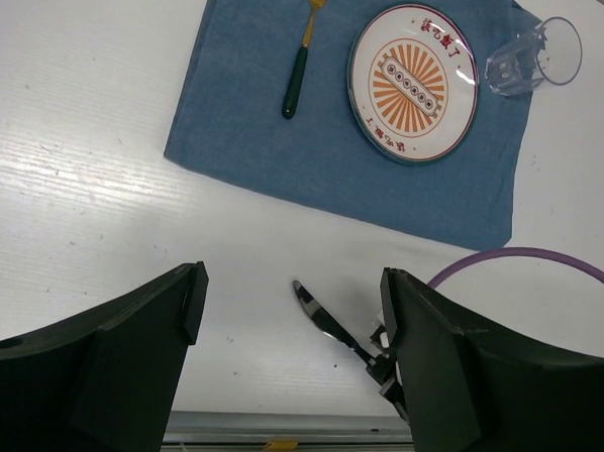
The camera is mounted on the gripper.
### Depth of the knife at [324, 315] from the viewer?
46.6 centimeters

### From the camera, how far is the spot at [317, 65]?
46.2 centimeters

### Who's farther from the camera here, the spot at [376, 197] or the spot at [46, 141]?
the spot at [376, 197]

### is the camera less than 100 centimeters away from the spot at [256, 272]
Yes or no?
yes

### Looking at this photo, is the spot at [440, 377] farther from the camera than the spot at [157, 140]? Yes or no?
no

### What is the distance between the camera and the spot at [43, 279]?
37.7 centimeters

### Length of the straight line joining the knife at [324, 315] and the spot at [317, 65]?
29.3 centimeters

